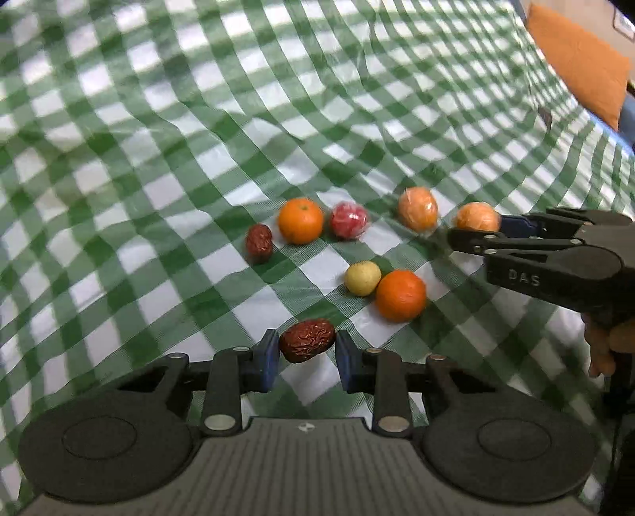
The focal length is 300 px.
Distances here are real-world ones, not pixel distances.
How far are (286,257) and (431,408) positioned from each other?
0.568 feet

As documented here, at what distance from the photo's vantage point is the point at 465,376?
0.078m

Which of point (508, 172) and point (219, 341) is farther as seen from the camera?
point (508, 172)

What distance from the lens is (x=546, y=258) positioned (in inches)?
4.89

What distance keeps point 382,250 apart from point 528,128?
414mm

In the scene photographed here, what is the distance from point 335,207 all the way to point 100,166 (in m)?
0.235

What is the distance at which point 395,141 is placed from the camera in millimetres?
320

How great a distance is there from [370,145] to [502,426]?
29.9 cm

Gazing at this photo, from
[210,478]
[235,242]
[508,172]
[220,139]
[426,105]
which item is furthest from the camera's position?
[426,105]

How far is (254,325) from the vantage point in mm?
201

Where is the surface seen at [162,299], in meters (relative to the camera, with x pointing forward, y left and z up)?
(0.210, 0.114, -0.028)

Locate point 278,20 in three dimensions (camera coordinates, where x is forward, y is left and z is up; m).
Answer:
(0.291, 0.040, 0.323)

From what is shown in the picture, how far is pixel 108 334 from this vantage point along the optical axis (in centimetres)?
19.1

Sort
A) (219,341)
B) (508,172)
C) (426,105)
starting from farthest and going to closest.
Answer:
(426,105)
(508,172)
(219,341)

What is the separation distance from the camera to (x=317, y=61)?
333 mm

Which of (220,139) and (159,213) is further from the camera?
(220,139)

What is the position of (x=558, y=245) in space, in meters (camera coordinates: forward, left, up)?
(0.130, -0.150, 0.011)

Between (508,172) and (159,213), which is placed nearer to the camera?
(159,213)

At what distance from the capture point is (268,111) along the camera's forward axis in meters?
0.313

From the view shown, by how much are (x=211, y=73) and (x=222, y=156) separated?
0.383ft

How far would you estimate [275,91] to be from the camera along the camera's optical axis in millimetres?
318

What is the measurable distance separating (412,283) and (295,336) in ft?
0.324

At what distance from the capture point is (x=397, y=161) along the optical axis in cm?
28.9
